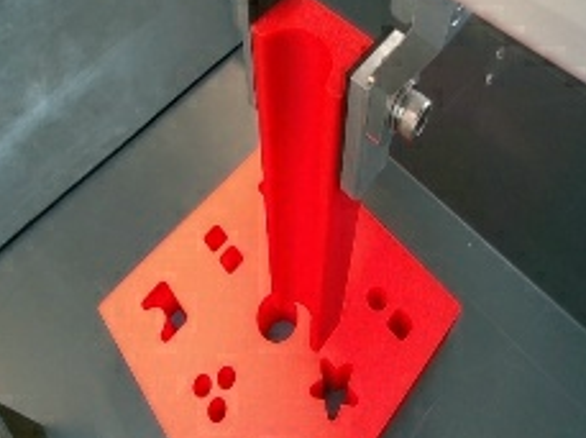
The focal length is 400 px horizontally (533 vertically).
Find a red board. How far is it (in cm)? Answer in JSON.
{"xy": [198, 324], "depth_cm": 34.4}
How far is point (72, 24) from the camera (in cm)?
47.7
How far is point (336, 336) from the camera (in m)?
0.332
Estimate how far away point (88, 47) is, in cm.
48.4
